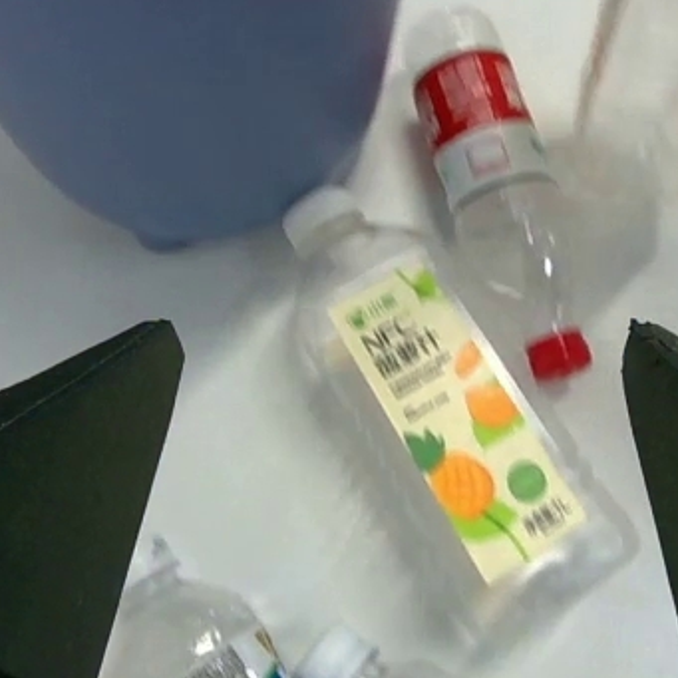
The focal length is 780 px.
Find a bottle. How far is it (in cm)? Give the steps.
Position in the image: (508, 205)
Edges: (450, 209), (553, 179)
Size in the image = √((553 - 450)² + (209 - 179)²) = 107 px
True size ≈ 5.9 cm
Distance = focal length · true size / size in the image = 780 · 5.9 / 107 = 43.0 cm
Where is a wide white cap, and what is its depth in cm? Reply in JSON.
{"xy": [339, 657], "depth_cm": 33.0}
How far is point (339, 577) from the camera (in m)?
0.381
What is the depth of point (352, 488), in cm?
40.0
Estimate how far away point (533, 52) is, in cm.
53.8
